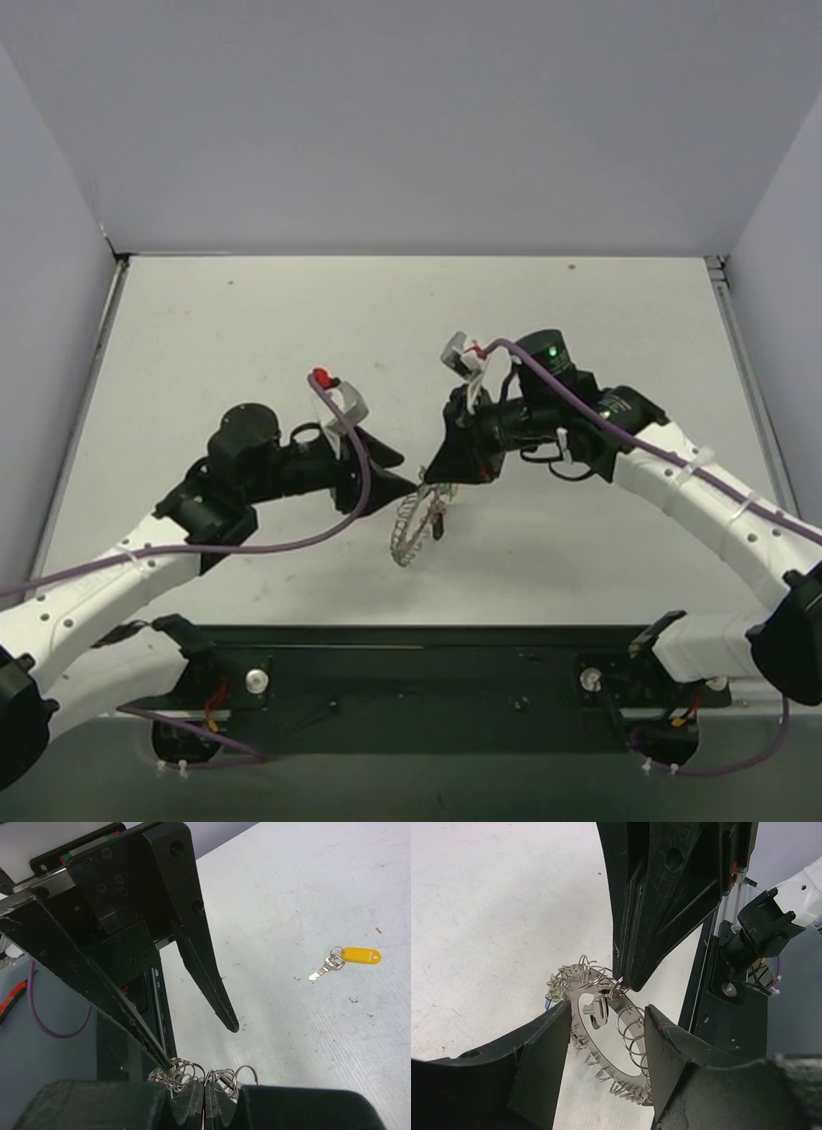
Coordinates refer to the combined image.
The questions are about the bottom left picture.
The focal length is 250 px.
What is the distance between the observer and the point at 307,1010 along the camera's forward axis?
0.34 m

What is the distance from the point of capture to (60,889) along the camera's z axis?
0.12 m

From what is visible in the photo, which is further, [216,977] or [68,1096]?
[216,977]

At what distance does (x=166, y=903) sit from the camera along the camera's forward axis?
148 millimetres

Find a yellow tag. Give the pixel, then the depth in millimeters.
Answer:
(347,958), 345 millimeters

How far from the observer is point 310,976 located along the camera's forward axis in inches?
14.10

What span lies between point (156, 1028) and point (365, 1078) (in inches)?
11.84

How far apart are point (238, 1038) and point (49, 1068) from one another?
398 mm

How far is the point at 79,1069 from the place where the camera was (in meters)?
0.47

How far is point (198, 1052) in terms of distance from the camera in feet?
1.24

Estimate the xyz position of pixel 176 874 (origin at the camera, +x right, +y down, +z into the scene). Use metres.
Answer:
(-0.013, -0.049, 0.123)

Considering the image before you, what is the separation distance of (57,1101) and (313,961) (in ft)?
1.24

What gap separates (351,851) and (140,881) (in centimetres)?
44.0

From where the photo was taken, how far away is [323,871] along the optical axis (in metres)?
0.43

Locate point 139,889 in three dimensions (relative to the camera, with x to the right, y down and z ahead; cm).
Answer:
(-3.5, -4.6, 13.7)

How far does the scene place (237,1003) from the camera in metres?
0.39

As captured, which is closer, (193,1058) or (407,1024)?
(407,1024)

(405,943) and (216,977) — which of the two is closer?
(216,977)
